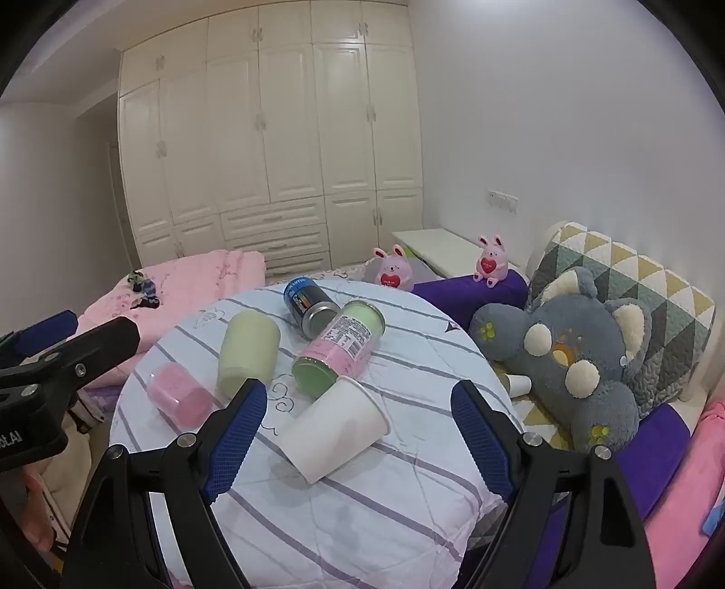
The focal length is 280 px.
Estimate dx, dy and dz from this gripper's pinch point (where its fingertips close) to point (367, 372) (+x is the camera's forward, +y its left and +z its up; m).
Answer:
(0.220, -0.012, -0.041)

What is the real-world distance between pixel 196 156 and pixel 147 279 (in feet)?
3.431

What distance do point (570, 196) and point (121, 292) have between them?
201.1 centimetres

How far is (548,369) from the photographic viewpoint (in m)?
0.596

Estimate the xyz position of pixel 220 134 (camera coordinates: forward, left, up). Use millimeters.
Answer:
(1527, 975, 1255)

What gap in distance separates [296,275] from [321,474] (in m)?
2.063

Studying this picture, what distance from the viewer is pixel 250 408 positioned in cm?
9.4

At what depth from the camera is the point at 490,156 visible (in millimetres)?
1206

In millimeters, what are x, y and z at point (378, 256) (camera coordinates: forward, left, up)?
(804, -60, 159)

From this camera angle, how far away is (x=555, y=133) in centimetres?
74.6

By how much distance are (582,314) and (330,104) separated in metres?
1.981

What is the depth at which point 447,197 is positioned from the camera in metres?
1.744

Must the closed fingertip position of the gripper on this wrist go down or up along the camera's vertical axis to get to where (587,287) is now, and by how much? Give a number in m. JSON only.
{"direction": "up", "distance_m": 0.102}

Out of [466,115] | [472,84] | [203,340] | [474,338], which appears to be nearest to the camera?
[203,340]

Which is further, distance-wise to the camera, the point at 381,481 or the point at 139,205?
the point at 139,205

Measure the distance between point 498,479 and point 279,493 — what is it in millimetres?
215

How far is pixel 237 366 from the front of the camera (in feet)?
0.947

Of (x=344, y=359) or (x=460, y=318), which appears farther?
(x=460, y=318)

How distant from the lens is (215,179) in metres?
1.681

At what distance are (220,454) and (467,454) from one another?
0.241 metres

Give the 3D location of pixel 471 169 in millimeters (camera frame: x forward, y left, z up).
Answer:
(1399, -668, 834)

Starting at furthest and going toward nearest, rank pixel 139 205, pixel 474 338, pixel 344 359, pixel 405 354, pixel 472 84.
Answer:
pixel 139 205 → pixel 472 84 → pixel 474 338 → pixel 405 354 → pixel 344 359

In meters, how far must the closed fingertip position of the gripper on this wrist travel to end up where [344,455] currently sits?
0.121

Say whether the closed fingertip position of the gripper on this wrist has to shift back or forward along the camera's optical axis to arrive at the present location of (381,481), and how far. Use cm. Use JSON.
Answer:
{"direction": "forward", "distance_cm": 8.7}

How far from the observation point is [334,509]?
0.193 metres

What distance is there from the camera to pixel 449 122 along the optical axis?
143.5 centimetres
